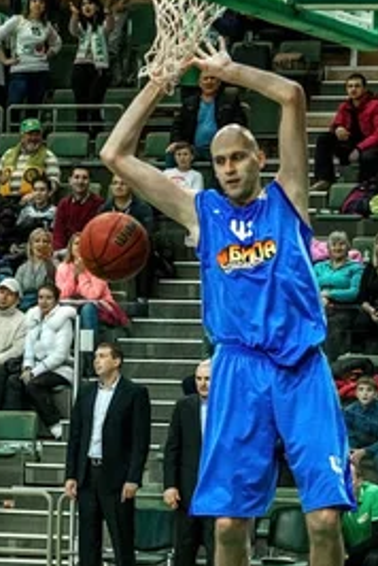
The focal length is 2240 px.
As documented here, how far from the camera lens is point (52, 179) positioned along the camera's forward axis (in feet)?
68.0

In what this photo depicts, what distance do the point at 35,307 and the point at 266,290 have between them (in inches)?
429

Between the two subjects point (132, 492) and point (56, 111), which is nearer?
point (132, 492)

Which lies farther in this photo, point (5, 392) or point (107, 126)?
point (107, 126)

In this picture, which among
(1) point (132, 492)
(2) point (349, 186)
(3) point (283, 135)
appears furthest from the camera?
(2) point (349, 186)

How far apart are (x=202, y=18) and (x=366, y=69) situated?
14.8 m

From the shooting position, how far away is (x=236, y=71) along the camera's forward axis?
756 cm

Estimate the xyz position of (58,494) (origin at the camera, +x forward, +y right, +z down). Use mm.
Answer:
(16812, -981, 1586)

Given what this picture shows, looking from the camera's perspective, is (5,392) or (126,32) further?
(126,32)

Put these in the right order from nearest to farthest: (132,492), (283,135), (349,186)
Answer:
(283,135) → (132,492) → (349,186)

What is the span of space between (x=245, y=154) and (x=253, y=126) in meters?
14.0

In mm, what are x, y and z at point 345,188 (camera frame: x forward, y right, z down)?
(19883, 1382, -836)

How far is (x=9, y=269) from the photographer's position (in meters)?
19.8

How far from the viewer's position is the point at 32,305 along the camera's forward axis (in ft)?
62.6

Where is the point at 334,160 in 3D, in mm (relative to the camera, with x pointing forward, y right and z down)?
(20501, 1327, -1113)

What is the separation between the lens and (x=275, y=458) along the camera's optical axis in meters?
7.67

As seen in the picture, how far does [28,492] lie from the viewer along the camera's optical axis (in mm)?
16550

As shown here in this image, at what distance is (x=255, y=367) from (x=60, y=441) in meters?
10.8

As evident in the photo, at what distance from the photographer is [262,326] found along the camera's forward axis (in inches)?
299

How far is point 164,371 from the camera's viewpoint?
19.2 m

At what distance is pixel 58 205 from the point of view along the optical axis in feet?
65.3

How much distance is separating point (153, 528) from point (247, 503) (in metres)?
9.00

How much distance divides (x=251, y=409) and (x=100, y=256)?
182 cm
